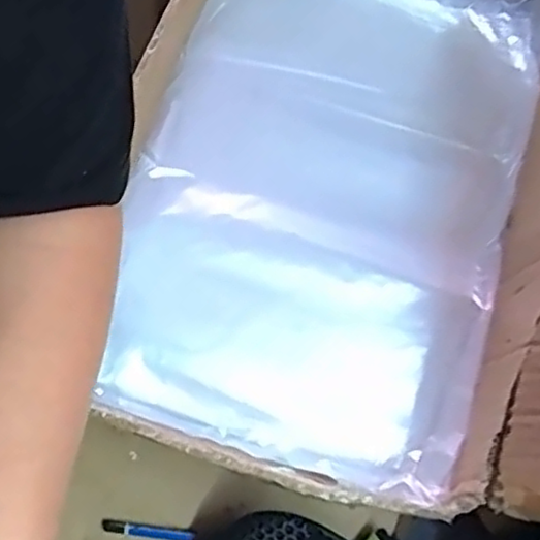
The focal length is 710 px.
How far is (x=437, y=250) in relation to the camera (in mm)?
547

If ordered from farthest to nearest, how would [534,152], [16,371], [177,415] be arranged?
[534,152] > [177,415] > [16,371]

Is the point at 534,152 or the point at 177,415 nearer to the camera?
the point at 177,415

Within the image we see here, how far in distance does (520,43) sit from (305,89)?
0.569 feet

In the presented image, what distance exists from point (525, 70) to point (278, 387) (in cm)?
32.3

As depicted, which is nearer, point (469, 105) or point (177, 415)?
point (177, 415)

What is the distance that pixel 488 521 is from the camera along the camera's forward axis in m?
0.543

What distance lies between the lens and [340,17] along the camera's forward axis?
24.68 inches

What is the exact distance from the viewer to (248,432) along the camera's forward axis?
1.665ft

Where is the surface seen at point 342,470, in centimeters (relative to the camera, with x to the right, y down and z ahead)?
(4.6, 13.4, 50.3)

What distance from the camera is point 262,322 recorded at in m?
0.524

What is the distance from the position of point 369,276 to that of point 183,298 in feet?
0.454

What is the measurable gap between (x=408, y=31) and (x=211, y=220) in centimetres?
24.4

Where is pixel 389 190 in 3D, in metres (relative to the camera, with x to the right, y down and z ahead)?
(0.091, -0.064, 0.575)

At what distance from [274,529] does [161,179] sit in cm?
26.1

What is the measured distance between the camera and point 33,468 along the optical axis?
0.851ft

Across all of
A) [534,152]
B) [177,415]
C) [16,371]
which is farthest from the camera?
[534,152]

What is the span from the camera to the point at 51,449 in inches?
10.54

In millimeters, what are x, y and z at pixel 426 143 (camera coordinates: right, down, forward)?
(120, -100, 573)

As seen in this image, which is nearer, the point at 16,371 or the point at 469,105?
the point at 16,371

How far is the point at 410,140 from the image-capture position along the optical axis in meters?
0.573

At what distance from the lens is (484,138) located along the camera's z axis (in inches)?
22.87

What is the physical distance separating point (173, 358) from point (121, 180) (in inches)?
9.04
